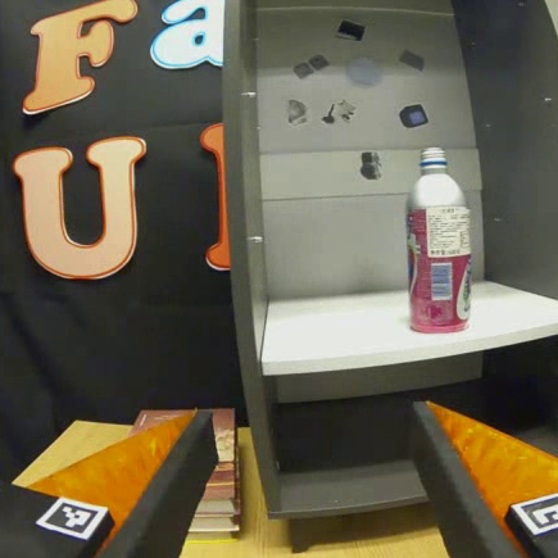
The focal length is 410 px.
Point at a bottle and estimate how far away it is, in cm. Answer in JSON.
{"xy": [440, 214], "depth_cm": 37.2}
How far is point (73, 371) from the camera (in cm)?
76.7
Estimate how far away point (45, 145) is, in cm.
74.7
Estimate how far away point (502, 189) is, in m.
0.574
